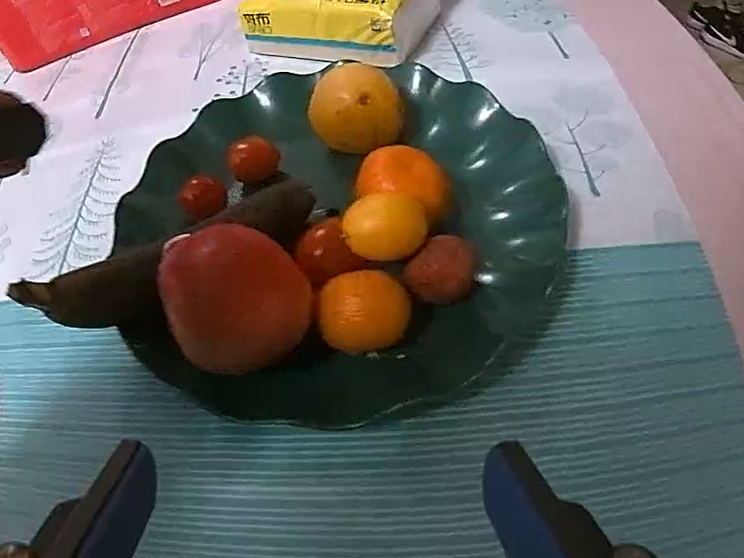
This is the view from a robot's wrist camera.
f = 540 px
Operator: To start with the rightmost of the two items in the image, which should the arm pick up, the dark long fruit at pixel (109, 293) or the larger red fruit at pixel (236, 301)?
a: the dark long fruit
b: the larger red fruit
Robot: b
Operator: Sorting detections by x ascending, would the dark long fruit at pixel (109, 293) come after or before an object sitting exactly at the image centre?
a: before
b: after
Robot: a
Operator: If you swept your gaze across the photo from one side edge to the other, which edge, right or left, should you start from to reach the larger red fruit at pixel (236, 301) as late as possible?
a: right
b: left
Robot: a
Operator: Pulling the dark green plate at pixel (509, 190) to centre it in the picture: is the trailing edge its left or right side?
a: left
b: right
Robot: b
